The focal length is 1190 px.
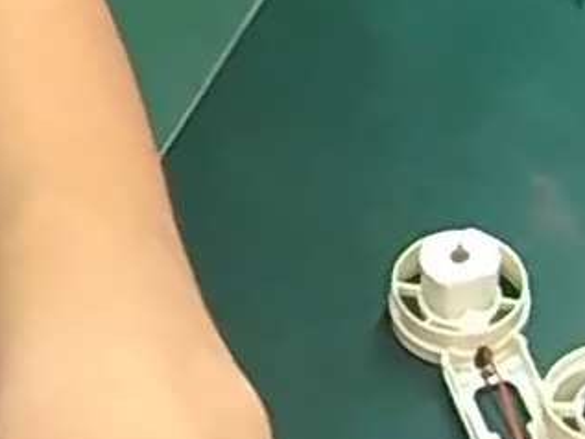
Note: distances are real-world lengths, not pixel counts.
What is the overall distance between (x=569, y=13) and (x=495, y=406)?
0.170 metres

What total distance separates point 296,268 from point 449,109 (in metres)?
0.077

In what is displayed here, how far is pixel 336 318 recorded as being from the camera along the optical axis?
0.356 metres

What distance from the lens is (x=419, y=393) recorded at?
1.076 ft

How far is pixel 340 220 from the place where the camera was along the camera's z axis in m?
0.378

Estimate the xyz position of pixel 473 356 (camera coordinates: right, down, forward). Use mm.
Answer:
(50, 38, 324)

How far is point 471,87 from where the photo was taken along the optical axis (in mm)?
403

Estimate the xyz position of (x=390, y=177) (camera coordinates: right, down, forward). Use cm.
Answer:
(3.2, -1.4, 38.8)

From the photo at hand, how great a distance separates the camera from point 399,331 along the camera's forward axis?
33.4cm

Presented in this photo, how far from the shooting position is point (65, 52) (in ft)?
1.059

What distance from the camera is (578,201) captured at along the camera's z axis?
1.193ft

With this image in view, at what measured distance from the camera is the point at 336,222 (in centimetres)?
37.9

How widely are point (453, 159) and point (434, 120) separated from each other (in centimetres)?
2.0

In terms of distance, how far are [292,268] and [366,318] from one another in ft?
0.110

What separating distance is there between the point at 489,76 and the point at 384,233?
0.074m

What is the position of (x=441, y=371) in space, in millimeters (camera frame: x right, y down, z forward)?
(41, 42, 323)

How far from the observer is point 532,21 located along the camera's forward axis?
0.423m
